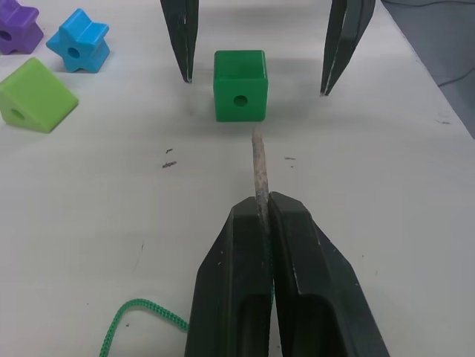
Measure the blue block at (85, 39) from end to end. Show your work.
True size ~ 3.9 cm
Opposite edges: (64, 66), (100, 23)
Apparent size = sqrt((100 - 64)**2 + (66 - 23)**2) = 56 px
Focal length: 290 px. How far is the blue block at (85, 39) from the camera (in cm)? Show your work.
Depth = focal length * true size / apparent size = 290 * 3.9 / 56 = 20.2 cm
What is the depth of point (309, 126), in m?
0.167
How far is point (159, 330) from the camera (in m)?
0.104
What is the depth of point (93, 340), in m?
0.103
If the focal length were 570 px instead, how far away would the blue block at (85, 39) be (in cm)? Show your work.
Depth = focal length * true size / apparent size = 570 * 3.9 / 56 = 39.7 cm
